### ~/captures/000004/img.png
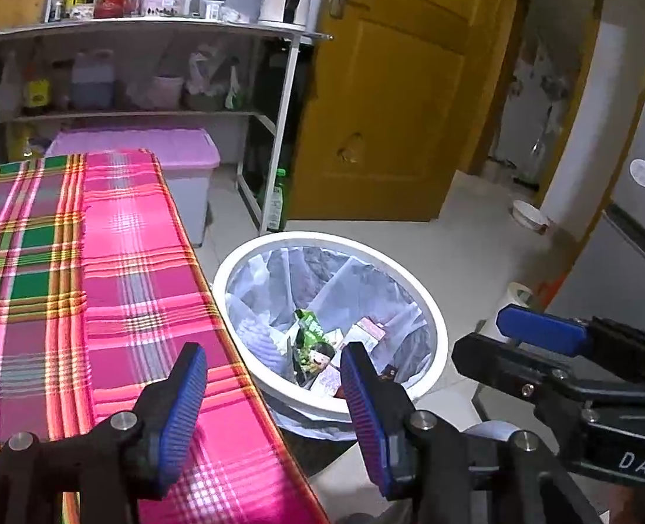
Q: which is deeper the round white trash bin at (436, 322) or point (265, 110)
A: point (265, 110)
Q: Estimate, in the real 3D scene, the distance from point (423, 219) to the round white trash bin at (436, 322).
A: 142.3 cm
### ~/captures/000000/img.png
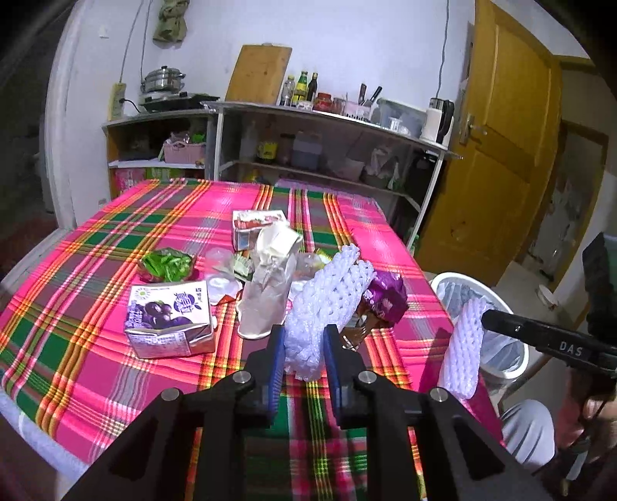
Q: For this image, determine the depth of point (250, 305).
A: 17.6 cm
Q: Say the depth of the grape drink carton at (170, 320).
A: 15.5 cm
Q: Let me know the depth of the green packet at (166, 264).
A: 21.7 cm
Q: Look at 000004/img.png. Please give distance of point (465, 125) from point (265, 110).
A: 90.9 cm
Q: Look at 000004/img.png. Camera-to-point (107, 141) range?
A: 94.5 cm
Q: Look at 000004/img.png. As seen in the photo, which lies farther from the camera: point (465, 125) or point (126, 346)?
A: point (465, 125)
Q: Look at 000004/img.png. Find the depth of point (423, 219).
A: 171.6 cm
